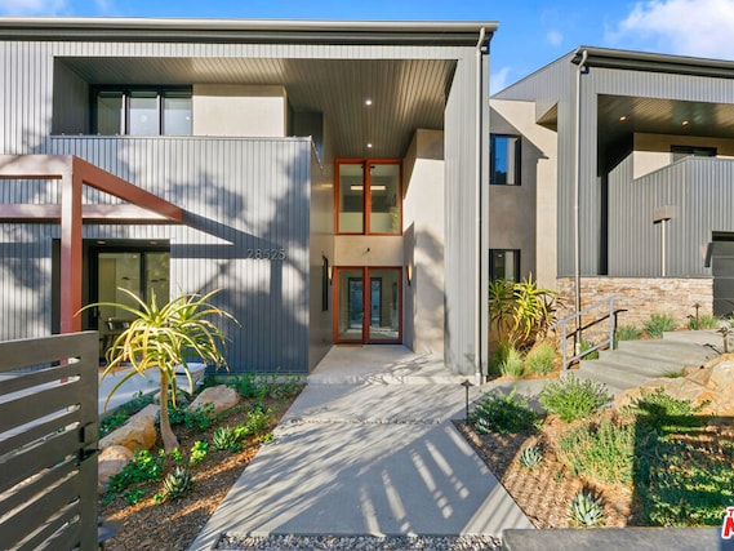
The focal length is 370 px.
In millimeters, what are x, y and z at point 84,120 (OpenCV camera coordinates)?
(-5817, -3191, 7619)

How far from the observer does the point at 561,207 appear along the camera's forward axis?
815 centimetres

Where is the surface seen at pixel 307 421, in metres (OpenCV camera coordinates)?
(-0.75, 1.86, 4.67)

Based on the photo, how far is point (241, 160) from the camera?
676 cm

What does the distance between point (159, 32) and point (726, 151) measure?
45.5 feet

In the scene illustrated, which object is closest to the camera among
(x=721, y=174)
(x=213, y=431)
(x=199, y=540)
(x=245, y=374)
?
(x=199, y=540)

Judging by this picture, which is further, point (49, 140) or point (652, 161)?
point (652, 161)

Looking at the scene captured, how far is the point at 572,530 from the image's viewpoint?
1.50m

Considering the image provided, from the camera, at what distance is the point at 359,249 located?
33.7 ft

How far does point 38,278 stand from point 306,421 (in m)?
5.75

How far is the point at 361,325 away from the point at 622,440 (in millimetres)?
7506

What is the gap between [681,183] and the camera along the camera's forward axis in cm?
790

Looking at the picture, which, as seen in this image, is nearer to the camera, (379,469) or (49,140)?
(379,469)

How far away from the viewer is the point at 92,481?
1.85 m

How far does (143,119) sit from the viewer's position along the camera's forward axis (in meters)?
7.74

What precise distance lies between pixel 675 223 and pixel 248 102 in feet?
31.7

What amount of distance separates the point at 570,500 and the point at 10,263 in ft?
29.5

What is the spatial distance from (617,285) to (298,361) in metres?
6.44

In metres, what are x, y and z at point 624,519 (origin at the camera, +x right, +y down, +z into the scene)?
(1.86, 1.75, 2.61)

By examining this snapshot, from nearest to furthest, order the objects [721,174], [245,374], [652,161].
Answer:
[245,374]
[721,174]
[652,161]

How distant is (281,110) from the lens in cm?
766

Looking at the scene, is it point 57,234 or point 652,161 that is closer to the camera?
point 57,234

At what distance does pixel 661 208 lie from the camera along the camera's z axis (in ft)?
27.3
